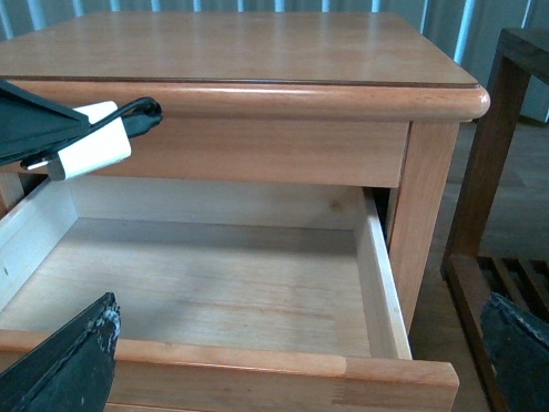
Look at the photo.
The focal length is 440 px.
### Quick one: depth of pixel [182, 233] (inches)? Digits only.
19.9

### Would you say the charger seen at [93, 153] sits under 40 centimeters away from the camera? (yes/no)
yes

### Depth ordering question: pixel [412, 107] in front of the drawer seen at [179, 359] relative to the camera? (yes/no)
no

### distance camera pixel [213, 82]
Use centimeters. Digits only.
33.9

